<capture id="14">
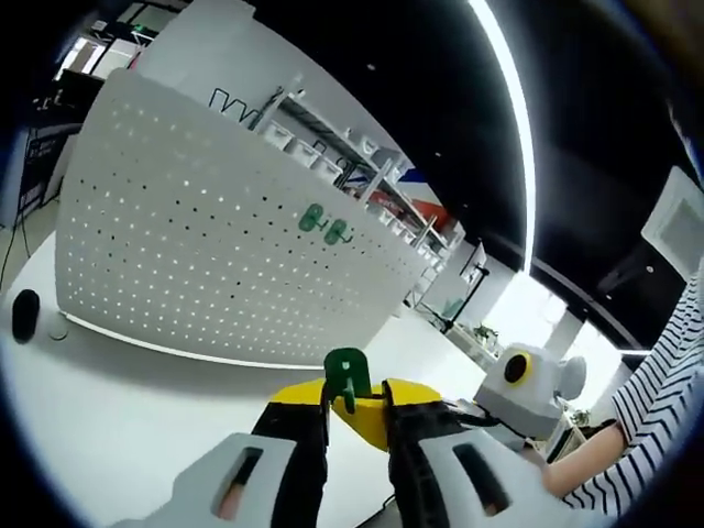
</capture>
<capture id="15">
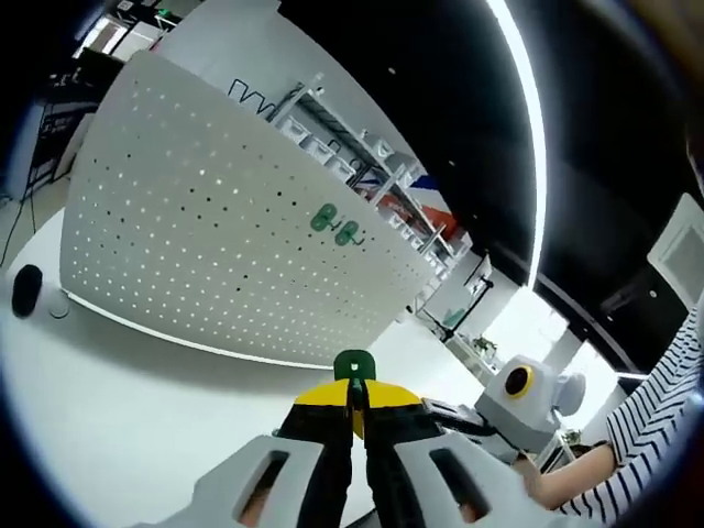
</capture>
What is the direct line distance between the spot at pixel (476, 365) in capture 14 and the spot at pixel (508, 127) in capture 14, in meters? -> It comes to 2.355 m.
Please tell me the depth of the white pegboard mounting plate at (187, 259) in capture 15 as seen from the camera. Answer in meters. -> That's 0.258 m.
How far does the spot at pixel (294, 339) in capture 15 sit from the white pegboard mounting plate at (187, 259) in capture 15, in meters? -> Straight line: 0.267 m.
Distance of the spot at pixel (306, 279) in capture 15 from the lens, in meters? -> 0.381 m from the camera.
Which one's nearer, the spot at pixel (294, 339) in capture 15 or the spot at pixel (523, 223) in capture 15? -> Should be the spot at pixel (294, 339) in capture 15.
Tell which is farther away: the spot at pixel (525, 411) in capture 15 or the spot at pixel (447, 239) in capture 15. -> The farther one is the spot at pixel (447, 239) in capture 15.
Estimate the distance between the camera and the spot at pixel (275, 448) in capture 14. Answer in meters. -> Roughly 0.053 m.
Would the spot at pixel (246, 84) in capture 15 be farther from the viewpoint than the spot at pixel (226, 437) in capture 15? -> yep
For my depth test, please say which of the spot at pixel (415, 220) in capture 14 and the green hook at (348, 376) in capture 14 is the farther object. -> The spot at pixel (415, 220) in capture 14 lies farther out.
